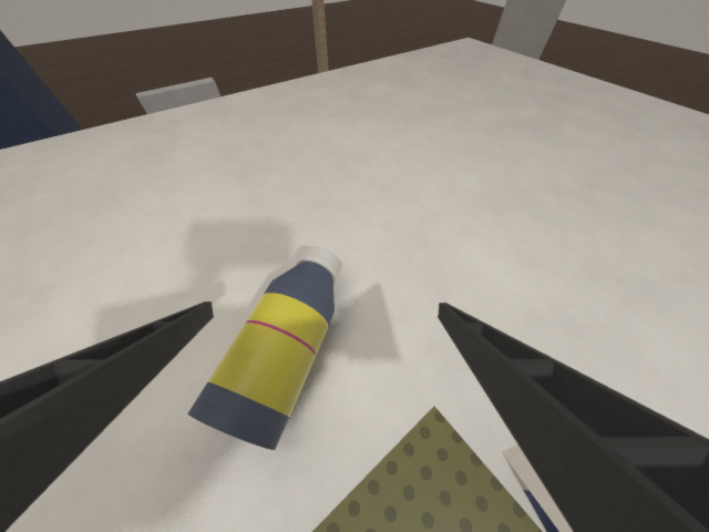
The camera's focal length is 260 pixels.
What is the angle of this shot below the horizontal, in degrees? Around 54°.
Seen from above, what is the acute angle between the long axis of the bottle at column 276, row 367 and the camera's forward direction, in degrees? Around 19°.
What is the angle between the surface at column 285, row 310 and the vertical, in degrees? Around 82°.
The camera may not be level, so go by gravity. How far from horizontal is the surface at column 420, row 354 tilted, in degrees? Around 0°.
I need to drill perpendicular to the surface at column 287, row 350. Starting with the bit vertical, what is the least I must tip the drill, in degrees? Around 36°.
